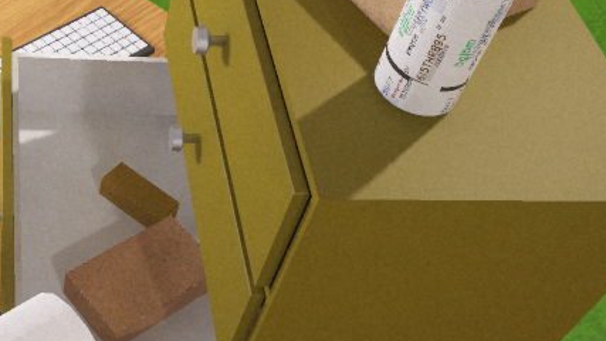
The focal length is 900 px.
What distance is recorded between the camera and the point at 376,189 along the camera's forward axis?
2.097ft

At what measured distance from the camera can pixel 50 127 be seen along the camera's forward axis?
3.632 feet

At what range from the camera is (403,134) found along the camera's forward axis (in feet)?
2.248

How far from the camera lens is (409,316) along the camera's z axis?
773mm

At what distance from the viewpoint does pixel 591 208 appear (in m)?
0.698

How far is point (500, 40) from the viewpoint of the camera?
31.32 inches

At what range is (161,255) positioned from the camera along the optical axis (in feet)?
3.216

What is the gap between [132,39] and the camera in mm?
1444
